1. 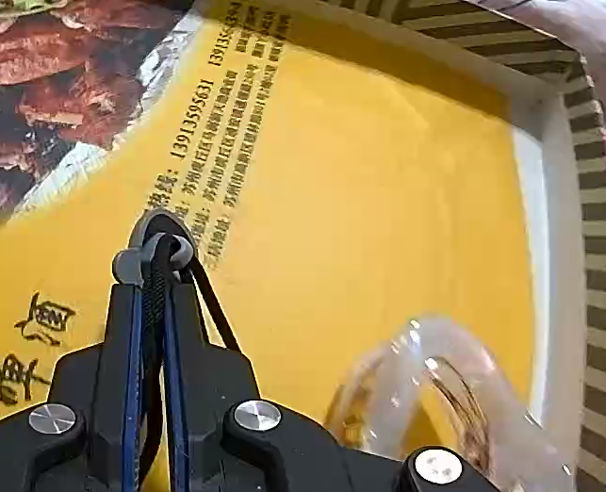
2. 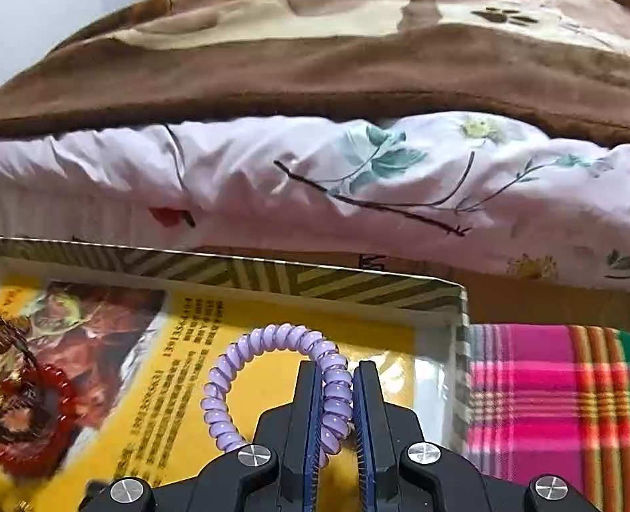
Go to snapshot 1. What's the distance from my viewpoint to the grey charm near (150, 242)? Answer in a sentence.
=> The estimated depth of the grey charm near (150, 242) from the camera is 0.123 m.
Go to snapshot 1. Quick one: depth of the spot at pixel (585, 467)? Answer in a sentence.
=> From where the picture was taken, the spot at pixel (585, 467) is about 0.139 m away.
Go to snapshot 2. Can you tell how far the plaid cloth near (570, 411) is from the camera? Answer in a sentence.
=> In camera coordinates, the plaid cloth near (570, 411) has a depth of 0.147 m.
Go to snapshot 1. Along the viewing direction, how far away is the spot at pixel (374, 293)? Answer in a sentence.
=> The camera is separated from the spot at pixel (374, 293) by 0.171 m.
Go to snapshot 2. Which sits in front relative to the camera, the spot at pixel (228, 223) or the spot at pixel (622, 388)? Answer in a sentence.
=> Looking at the spot at pixel (228, 223) and the spot at pixel (622, 388), what sits nearer the lens is the spot at pixel (622, 388).
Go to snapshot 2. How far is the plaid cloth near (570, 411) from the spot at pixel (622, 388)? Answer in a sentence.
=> The 3D distance between the plaid cloth near (570, 411) and the spot at pixel (622, 388) comes to 0.034 m.
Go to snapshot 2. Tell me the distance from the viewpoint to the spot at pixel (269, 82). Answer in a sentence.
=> Along the camera's viewing axis, the spot at pixel (269, 82) is 0.488 m out.
